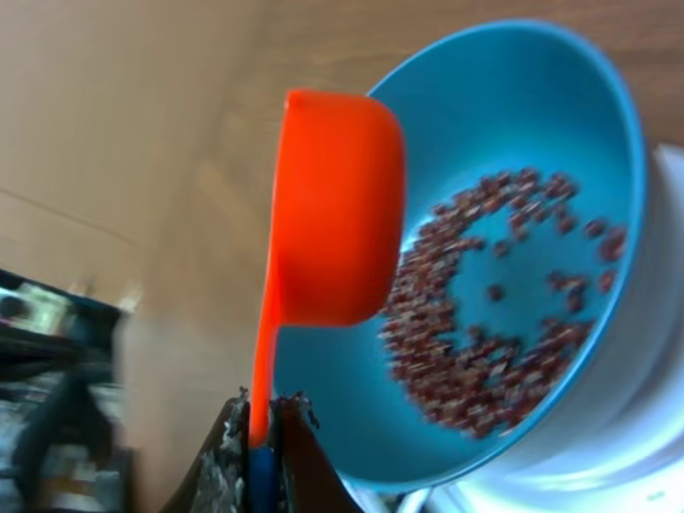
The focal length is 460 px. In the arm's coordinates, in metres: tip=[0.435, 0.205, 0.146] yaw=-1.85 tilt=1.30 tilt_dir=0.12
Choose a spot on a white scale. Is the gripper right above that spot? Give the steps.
White scale: pixel (653, 465)
Spot straight below the gripper: (450, 467)
Error right in the picture: about 0.024 m
Error up in the picture: about 0.007 m
Picture right, in the arm's axes = (cos(yaw), sin(yaw)) = (cos(-1.85), sin(-1.85)) = (-0.276, -0.961)
Picture up, in the arm's axes = (-sin(yaw), cos(yaw)) = (0.961, -0.276)
Move = error right * picture right + error up * picture up = 0.024 * (-0.276, -0.961) + 0.007 * (0.961, -0.276) = (0.000, -0.025) m
Target = tip + move = (0.435, 0.205) + (0.000, -0.025) = (0.435, 0.180) m
Distance to move = sqrt(0.000^2 + (-0.025)^2) = 0.025 m
Lined up (within 0.02 m)? 0.025 >= 0.02, so no
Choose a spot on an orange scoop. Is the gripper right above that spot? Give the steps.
Orange scoop: pixel (339, 175)
Spot straight below the gripper: (450, 467)
Error right in the picture: about 0.033 m, ignoring height (the point only appears left of the landing spot because of the viewpoint)
Error up in the picture: about 0.040 m
Picture right, in the arm's axes = (cos(yaw), sin(yaw)) = (cos(-1.85), sin(-1.85)) = (-0.276, -0.961)
Picture up, in the arm's axes = (-sin(yaw), cos(yaw)) = (0.961, -0.276)
Move = error right * picture right + error up * picture up = 0.033 * (-0.276, -0.961) + 0.040 * (0.961, -0.276) = (0.029, -0.043) m
Target = tip + move = (0.435, 0.205) + (0.029, -0.043) = (0.464, 0.162) m
Distance to move = sqrt(0.029^2 + (-0.043)^2) = 0.052 m
Lined up (within 0.02 m)? 0.052 >= 0.02, so no
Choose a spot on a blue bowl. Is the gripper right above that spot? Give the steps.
Blue bowl: pixel (508, 100)
Spot straight below the gripper: (450, 467)
Error right in the picture: about 0.046 m
Error up in the picture: about 0.132 m
Picture right, in the arm's axes = (cos(yaw), sin(yaw)) = (cos(-1.85), sin(-1.85)) = (-0.276, -0.961)
Picture up, in the arm's axes = (-sin(yaw), cos(yaw)) = (0.961, -0.276)
Move = error right * picture right + error up * picture up = 0.046 * (-0.276, -0.961) + 0.132 * (0.961, -0.276) = (0.114, -0.081) m
Target = tip + move = (0.435, 0.205) + (0.114, -0.081) = (0.549, 0.124) m
Distance to move = sqrt(0.114^2 + (-0.081)^2) = 0.140 m
Lined up (within 0.02 m)? 0.140 >= 0.02, so no
